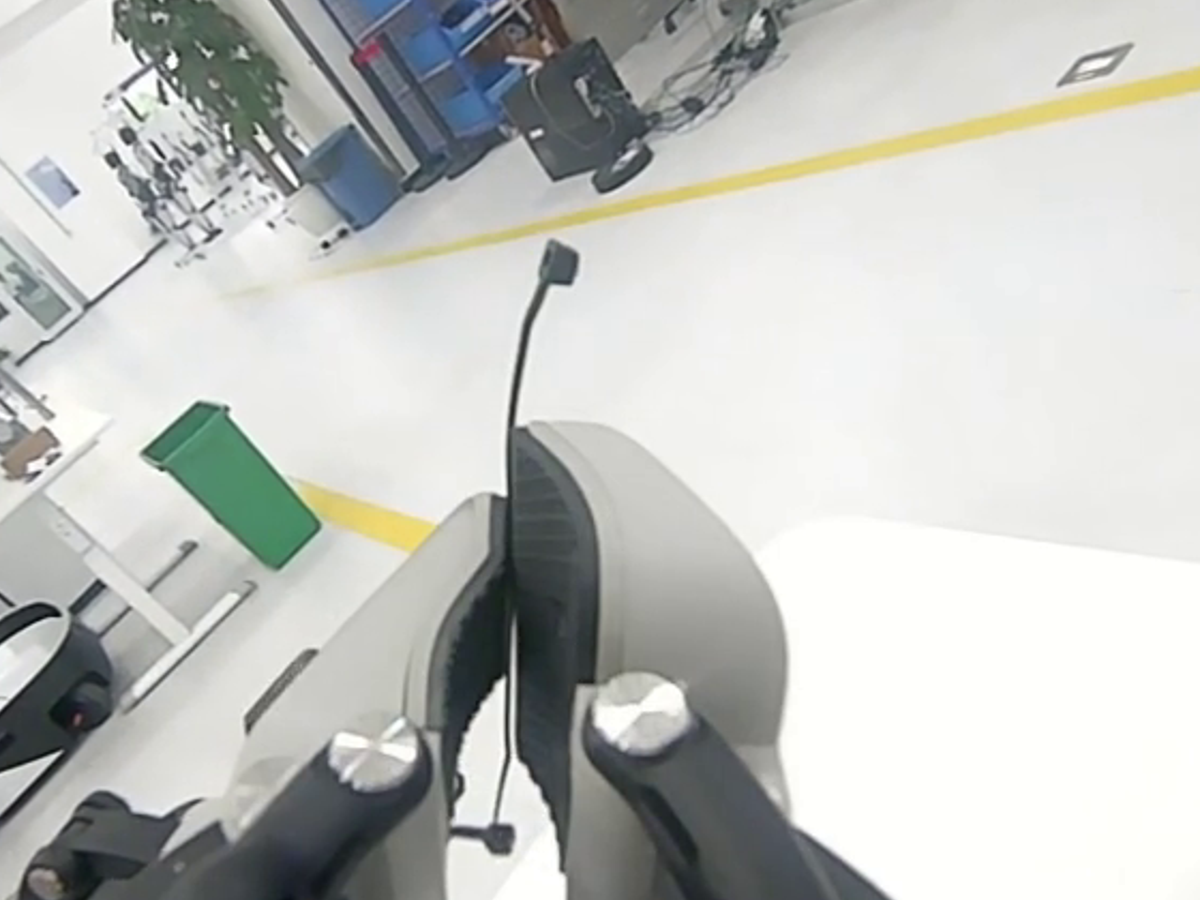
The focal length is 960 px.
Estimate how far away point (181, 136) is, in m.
6.12
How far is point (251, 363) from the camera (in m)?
4.70
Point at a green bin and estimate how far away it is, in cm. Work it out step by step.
Pixel: (208, 453)
Edge pixels: (174, 422), (300, 547)
Size in the image = √((300 − 174)² + (547 − 422)²) = 177 px
Actual size ≈ 48.7 cm
Distance from the camera = focal length × actual size ÷ size in the image = 960 × 48.7 ÷ 177 = 264.1 cm
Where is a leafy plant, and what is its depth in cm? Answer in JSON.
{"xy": [208, 61], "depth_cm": 515.9}
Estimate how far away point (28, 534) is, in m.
2.86
